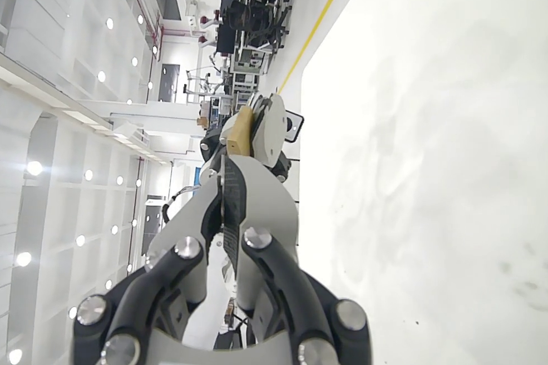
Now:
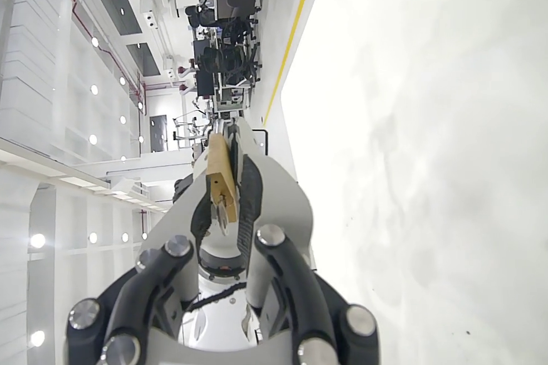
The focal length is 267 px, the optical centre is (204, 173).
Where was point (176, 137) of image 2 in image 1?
[186, 90]
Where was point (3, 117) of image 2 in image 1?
[13, 37]
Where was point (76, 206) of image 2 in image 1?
[76, 141]
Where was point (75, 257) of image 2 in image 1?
[69, 191]
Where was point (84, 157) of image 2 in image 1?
[90, 93]
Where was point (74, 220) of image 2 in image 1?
[71, 155]
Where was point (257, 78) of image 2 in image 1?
[281, 44]
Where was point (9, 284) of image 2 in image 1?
[2, 205]
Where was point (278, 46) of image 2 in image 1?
[310, 15]
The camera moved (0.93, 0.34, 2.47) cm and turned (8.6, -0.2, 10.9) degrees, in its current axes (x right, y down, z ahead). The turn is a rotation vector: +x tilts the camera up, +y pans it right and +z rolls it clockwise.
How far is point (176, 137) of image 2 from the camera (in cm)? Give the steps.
Match in image 1: (186, 90)
Lens distortion: small
With the camera's turn undone = (186, 90) rotated by (-8.6, 0.2, -10.9) degrees = (176, 137)
Parallax in x = 176 - 176 = 0 px, too small to triangulate
Depth: about 674.6 cm
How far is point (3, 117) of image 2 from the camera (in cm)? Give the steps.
Match in image 1: (13, 37)
Lens distortion: too large to triangulate
Depth: about 347.6 cm
